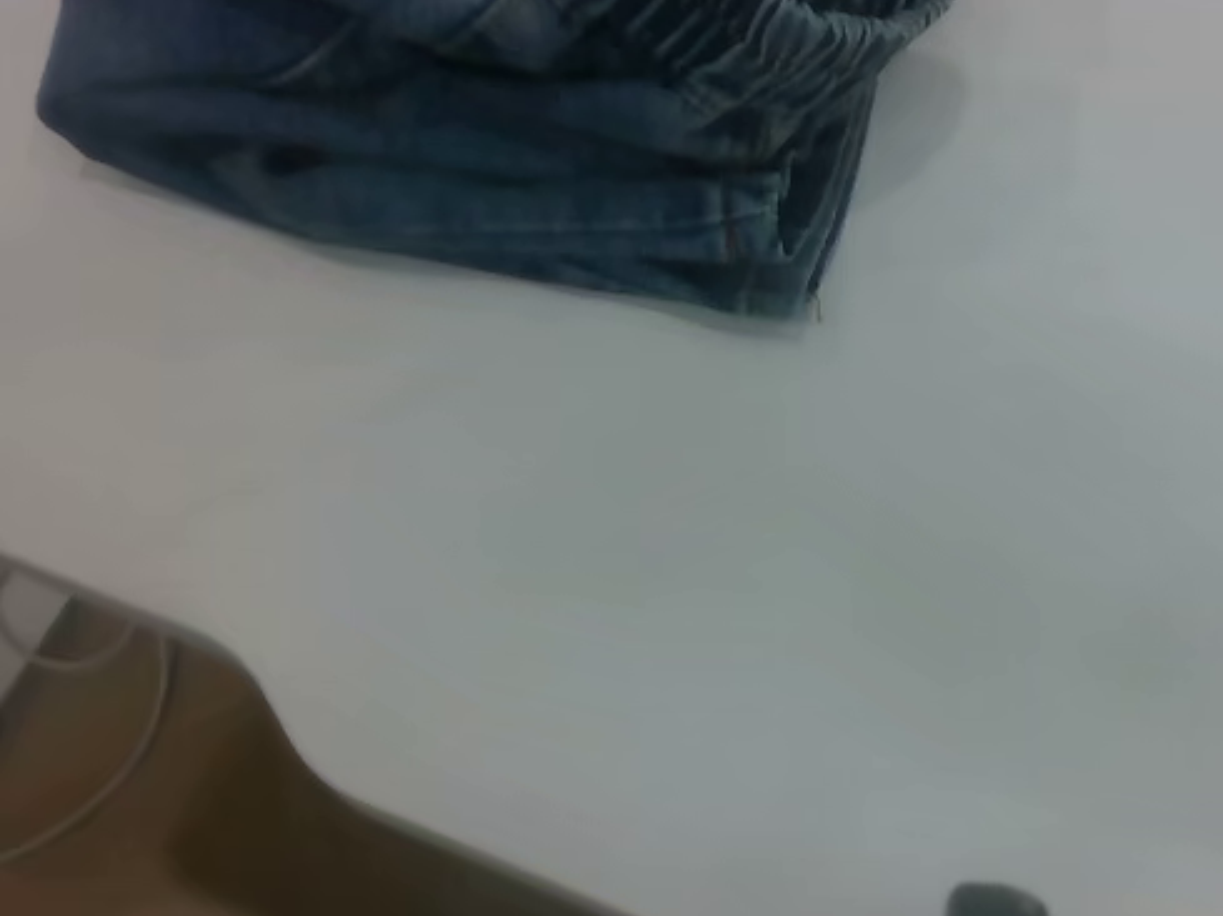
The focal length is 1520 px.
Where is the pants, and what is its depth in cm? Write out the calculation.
Position in the image: (501, 116)
Opposite edges: (71, 143), (864, 143)
Span in pixels = 864 - 71 = 793 px
True span ≈ 25.2 cm
Distance from the camera = focal length × true span / span in pixels = 1520 × 25.2 / 793 = 48.3 cm
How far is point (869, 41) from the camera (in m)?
0.42
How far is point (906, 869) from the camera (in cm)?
39.4
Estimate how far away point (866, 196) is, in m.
0.49
